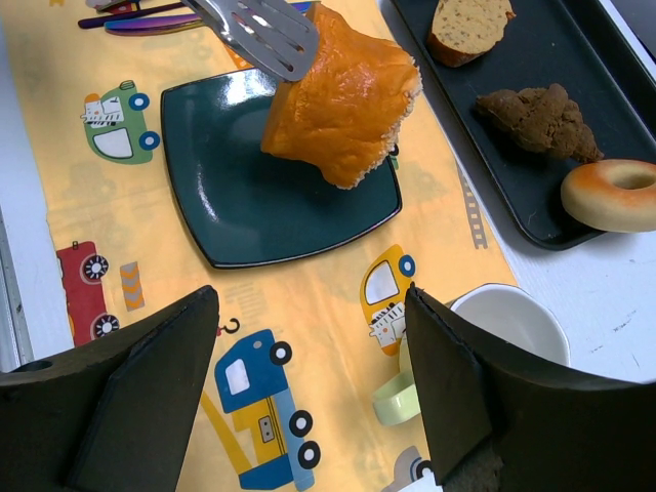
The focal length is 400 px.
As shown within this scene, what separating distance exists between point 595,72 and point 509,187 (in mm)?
198

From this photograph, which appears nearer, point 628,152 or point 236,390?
point 236,390

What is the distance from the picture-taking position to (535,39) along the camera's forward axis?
45.5 cm

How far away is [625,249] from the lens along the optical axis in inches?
15.35

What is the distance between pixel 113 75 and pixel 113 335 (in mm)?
364

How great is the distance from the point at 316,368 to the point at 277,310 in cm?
5.6

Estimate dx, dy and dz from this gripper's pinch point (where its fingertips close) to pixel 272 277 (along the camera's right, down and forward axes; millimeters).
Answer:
(-40, 4, 183)

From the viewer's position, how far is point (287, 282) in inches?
13.10

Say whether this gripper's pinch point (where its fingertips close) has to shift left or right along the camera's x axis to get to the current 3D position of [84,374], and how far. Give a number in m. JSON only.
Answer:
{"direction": "left", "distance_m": 0.036}

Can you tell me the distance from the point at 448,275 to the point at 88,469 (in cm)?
32.1

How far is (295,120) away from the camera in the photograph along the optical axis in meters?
0.266

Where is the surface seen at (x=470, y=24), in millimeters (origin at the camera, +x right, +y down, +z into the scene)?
(150, -240, 419)

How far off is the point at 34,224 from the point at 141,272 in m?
0.096

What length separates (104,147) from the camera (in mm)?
348

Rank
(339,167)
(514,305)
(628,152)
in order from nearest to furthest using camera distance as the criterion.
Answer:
(514,305), (339,167), (628,152)

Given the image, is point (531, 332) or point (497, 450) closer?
point (497, 450)

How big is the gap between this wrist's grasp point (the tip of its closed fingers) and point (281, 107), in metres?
0.161

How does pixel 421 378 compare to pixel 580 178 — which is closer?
pixel 421 378

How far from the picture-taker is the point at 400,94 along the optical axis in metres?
0.261

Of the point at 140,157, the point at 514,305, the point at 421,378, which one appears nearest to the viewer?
the point at 421,378

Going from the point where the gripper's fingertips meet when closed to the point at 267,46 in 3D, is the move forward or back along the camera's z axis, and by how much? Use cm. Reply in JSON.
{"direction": "forward", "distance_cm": 8.7}

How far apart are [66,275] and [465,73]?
426mm

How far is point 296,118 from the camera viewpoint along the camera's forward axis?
26.5 cm

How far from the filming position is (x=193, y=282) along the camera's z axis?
32.3cm

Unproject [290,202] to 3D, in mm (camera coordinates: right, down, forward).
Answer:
(-31, -41, 335)

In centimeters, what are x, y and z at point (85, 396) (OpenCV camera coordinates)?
(-4.0, 2.4, 6.5)

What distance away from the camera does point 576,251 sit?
382 mm
